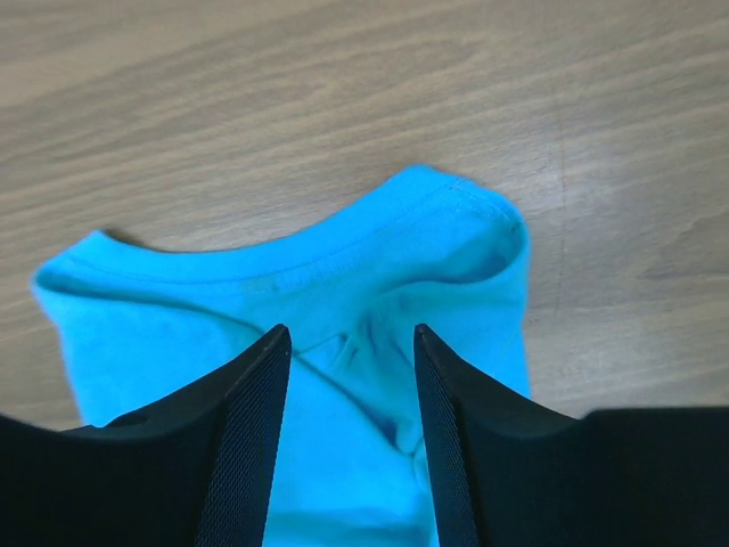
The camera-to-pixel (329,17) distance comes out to 19 centimetres.
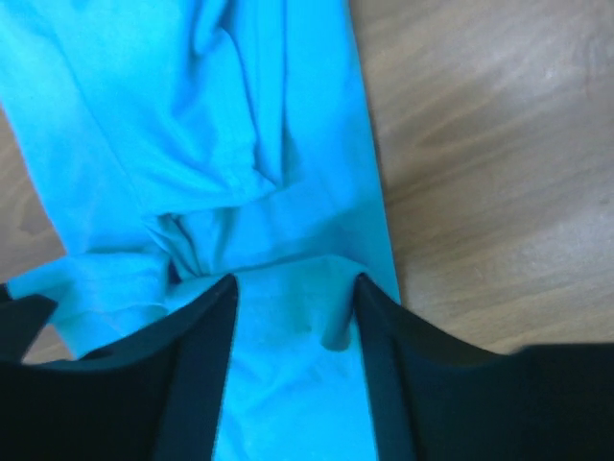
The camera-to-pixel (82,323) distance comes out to 23 centimetres.
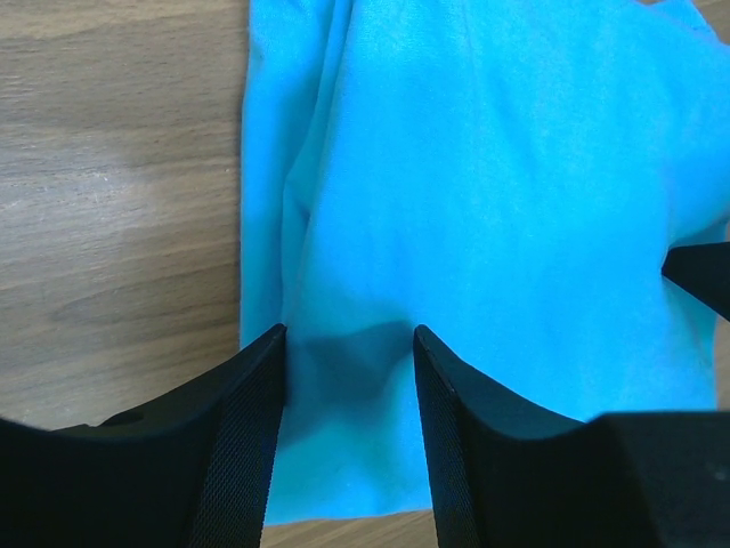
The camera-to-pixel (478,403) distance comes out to 8 centimetres.
